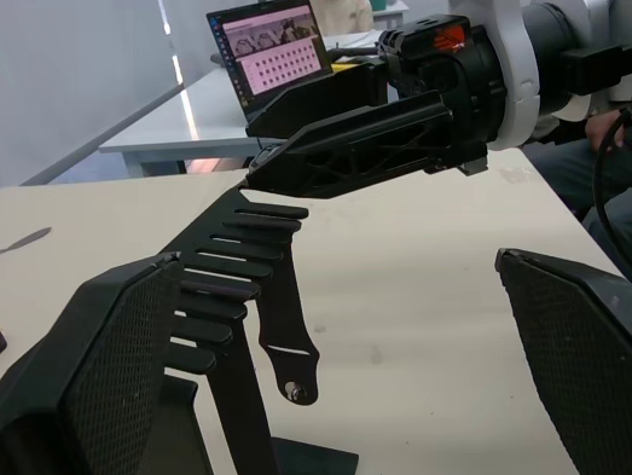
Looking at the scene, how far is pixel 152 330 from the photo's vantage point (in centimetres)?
8.5

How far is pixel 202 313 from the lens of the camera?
0.469 feet

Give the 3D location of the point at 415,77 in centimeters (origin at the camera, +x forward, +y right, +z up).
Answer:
(18.8, 3.9, 6.4)

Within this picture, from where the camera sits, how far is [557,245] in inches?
17.32

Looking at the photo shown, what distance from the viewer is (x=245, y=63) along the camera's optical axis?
931mm

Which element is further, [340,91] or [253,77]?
[253,77]

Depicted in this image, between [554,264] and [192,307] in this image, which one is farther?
[192,307]

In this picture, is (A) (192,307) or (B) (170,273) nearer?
(B) (170,273)

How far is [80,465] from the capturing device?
0.199ft

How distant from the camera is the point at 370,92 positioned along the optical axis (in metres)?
0.22

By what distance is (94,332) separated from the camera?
6.5 cm

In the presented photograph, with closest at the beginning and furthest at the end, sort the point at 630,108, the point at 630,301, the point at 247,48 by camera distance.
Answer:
1. the point at 630,301
2. the point at 630,108
3. the point at 247,48

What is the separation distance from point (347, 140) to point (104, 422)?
0.13 meters

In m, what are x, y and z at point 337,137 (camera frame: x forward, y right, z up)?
(0.172, 0.008, 0.037)

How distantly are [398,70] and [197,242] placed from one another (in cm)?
11.0

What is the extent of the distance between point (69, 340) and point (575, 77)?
19.6cm

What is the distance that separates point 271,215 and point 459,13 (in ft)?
0.36

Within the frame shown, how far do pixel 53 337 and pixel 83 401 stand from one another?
0.035ft

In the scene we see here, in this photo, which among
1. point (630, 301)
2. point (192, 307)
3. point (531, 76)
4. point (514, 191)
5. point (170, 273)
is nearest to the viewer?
point (630, 301)

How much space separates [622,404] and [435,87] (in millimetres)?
140

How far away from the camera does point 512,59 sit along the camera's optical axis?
0.17 meters

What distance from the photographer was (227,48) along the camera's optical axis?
0.91 m

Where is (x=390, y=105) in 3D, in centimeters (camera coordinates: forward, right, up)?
(17.2, 2.7, 4.8)
